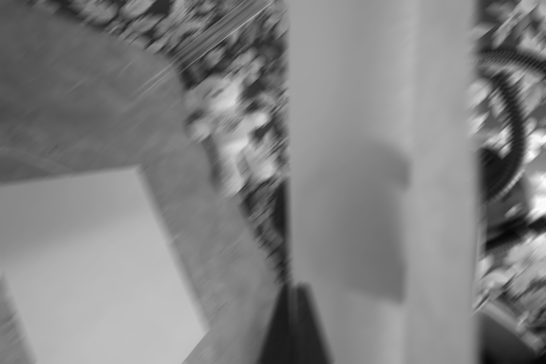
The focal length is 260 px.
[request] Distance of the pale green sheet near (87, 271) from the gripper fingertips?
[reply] 39 centimeters
